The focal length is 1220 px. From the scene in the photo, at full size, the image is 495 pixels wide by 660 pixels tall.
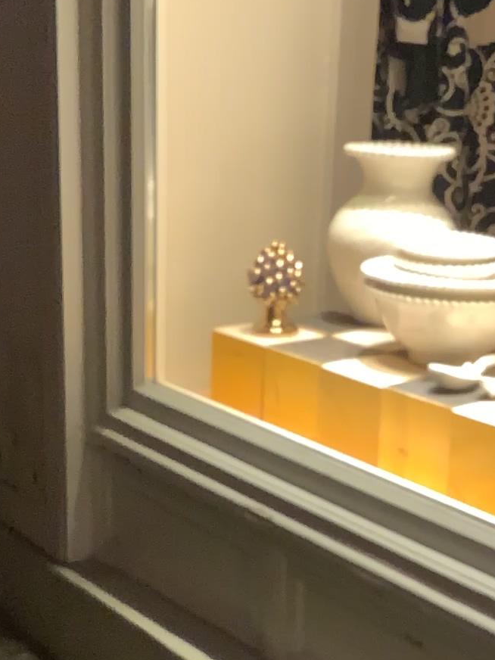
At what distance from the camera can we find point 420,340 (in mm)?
1837

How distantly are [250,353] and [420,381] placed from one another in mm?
356

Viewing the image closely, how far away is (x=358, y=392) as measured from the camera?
1.80m

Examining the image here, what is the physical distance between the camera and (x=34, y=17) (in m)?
2.05

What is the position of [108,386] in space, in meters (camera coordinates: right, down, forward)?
(-0.24, 0.10, 2.11)

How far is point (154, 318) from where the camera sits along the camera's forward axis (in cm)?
217

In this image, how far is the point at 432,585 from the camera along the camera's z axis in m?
1.49

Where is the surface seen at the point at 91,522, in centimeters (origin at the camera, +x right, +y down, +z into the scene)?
(-28, 35, 217)

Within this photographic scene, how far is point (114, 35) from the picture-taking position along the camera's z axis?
1.97m

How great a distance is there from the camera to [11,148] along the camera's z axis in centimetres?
215

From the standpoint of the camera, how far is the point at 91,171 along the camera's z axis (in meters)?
2.01

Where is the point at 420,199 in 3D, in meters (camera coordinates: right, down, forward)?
(0.30, -0.22, 2.11)

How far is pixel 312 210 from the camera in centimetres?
238
